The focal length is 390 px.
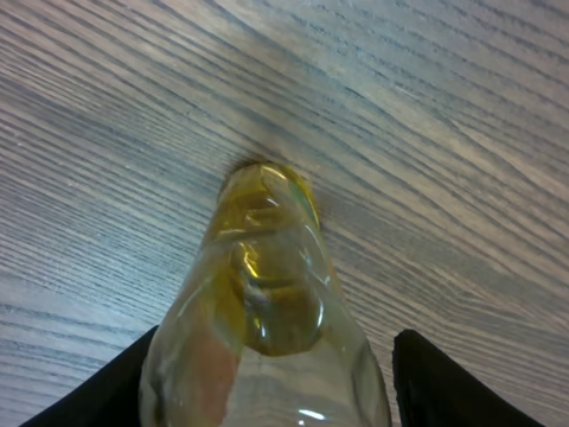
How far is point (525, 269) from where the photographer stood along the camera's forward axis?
0.202 metres

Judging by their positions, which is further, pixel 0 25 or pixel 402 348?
pixel 0 25

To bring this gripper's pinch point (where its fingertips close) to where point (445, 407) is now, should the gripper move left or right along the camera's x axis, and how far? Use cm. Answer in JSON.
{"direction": "right", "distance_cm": 2.6}

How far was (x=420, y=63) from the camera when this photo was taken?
0.169 metres

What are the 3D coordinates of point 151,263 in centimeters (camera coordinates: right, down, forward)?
(-6.6, 2.5, 19.3)

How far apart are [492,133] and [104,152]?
0.181 meters

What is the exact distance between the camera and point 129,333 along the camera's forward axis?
0.205 metres

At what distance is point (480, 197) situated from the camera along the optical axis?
0.621 feet

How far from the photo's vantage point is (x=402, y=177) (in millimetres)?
184

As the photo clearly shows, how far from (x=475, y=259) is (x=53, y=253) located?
8.42 inches

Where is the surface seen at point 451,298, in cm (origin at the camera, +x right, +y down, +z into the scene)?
(9.1, 4.6, 20.6)

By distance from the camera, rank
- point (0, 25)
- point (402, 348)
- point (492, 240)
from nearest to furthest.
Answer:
point (402, 348), point (0, 25), point (492, 240)

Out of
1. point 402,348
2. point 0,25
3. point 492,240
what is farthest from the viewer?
point 492,240

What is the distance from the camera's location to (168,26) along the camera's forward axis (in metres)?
0.162

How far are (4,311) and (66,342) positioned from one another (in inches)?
1.34

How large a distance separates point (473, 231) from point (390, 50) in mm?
100

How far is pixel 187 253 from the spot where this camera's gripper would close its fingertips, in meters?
0.111

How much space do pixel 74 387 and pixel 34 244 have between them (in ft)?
0.278

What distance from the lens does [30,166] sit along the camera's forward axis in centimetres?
17.7

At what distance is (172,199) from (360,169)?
91mm

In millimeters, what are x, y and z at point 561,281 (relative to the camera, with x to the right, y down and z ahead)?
(152, 38, 206)

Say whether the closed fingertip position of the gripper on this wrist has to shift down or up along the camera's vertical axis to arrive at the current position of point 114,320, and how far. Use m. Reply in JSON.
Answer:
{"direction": "down", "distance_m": 0.022}

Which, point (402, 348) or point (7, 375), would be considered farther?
point (7, 375)

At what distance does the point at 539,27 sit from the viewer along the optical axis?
0.166m

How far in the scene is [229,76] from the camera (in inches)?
6.63

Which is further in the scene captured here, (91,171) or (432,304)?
(432,304)

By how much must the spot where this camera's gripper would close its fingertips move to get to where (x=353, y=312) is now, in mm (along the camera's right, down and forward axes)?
(35, 19, 111)
